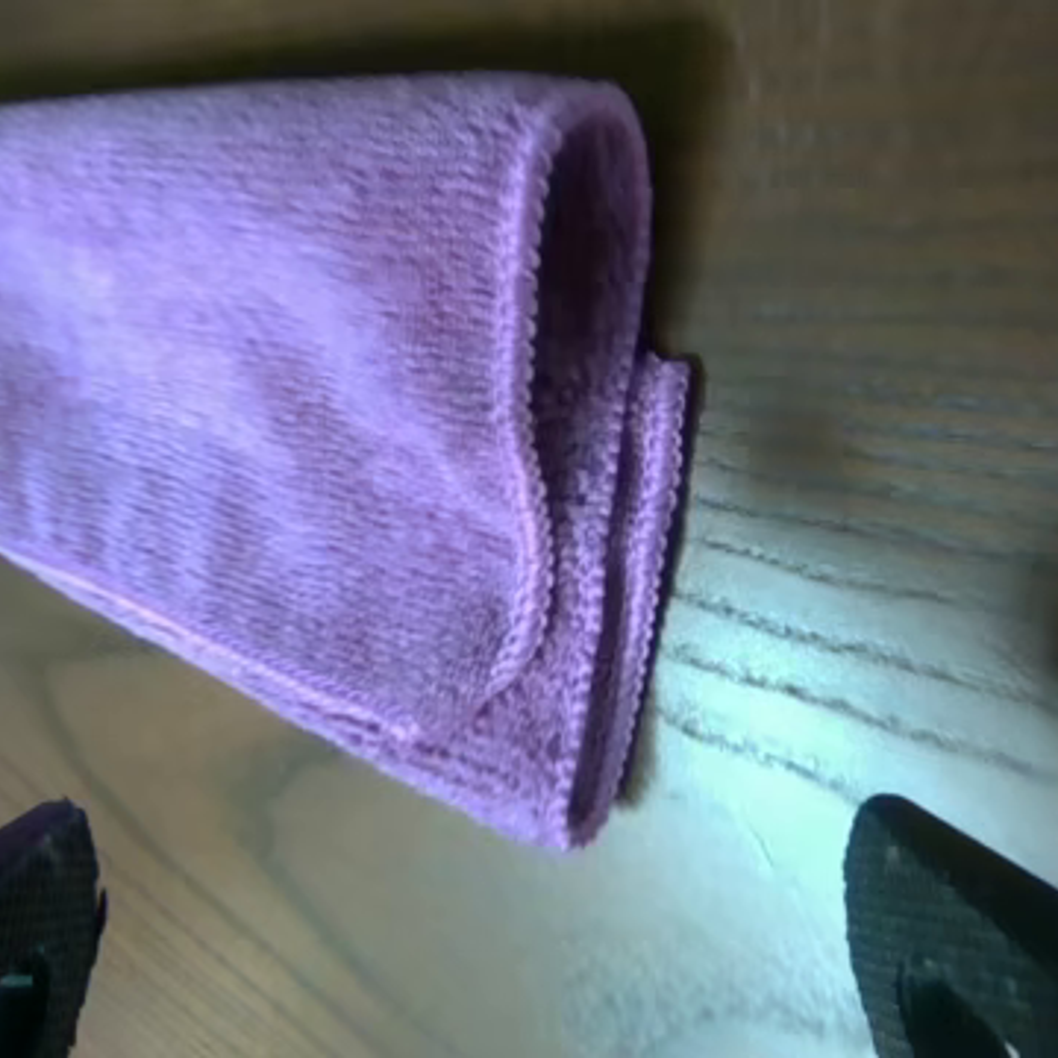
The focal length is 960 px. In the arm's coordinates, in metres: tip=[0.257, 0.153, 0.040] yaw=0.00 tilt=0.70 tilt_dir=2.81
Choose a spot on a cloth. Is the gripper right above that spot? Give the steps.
Cloth: pixel (263, 380)
Spot straight below the gripper: (696, 708)
Error right in the picture ≈ -0.069 m
Error up in the picture ≈ 0.043 m
Picture right, in the arm's axes = (cos(yaw), sin(yaw)) = (cos(0.00), sin(0.00)) = (1.000, 0.000)
Picture up, in the arm's axes = (-sin(yaw), cos(yaw)) = (0.000, 1.000)
Move = error right × picture right + error up × picture up = -0.069 × (1.000, 0.000) + 0.043 × (0.000, 1.000) = (-0.069, 0.043) m
New position = tip + move = (0.257, 0.153) + (-0.069, 0.043) = (0.188, 0.196) m
Distance to move = √((-0.069)² + 0.043²) = 0.081 m
Lined up (within 0.02 m)? 0.081 ≥ 0.02, so no
